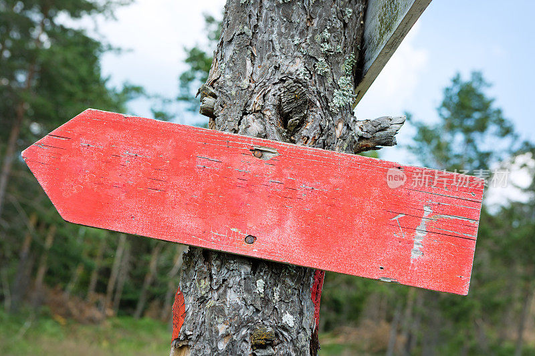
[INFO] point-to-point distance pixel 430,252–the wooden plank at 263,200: 9 inches
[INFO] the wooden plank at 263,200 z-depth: 28 inches
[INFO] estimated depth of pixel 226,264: 29 inches
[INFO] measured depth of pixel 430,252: 28 inches
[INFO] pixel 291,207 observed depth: 28 inches
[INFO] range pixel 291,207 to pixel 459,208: 9 inches
